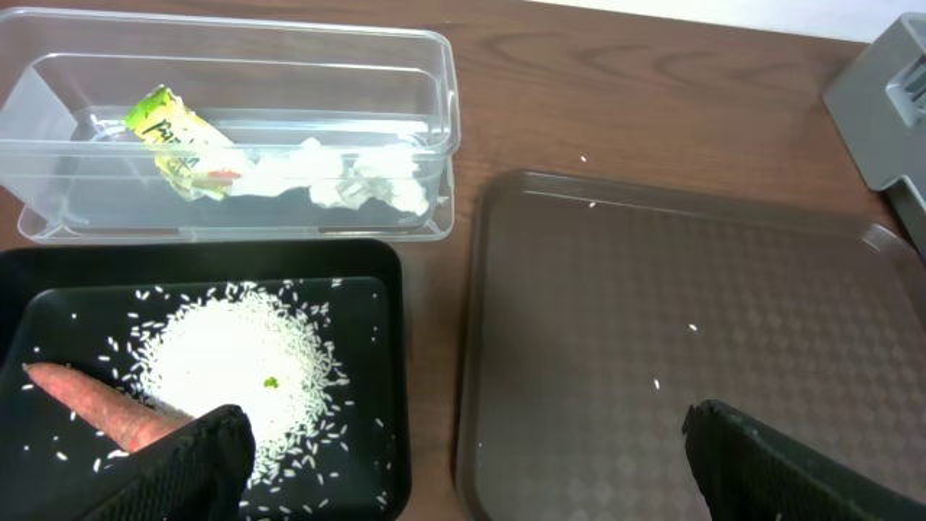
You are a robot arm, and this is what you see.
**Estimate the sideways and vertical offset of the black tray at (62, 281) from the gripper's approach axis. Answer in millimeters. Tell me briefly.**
Move 287mm to the left and 86mm down.

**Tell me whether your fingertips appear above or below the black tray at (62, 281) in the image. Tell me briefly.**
The fingertips appear below the black tray at (62, 281) in the image.

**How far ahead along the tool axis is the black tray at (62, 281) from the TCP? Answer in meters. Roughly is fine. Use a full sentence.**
The approach depth from the fingertips to the black tray at (62, 281) is about 0.22m.

